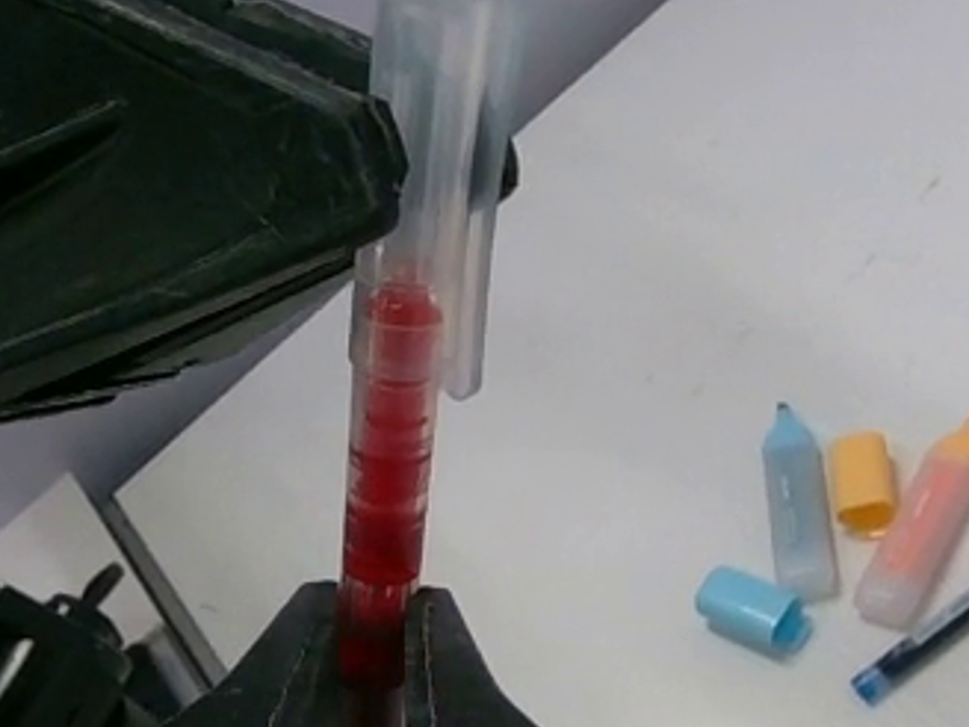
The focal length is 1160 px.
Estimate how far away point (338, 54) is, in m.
0.134
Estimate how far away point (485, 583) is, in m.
0.563
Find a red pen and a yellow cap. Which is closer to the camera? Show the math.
Red pen: at (441, 45), depth ≈ 11.6 cm
Yellow cap: at (861, 462), depth ≈ 48.3 cm
Depths: 11.6 < 48.3
Closer to the camera: red pen
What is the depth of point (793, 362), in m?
0.557
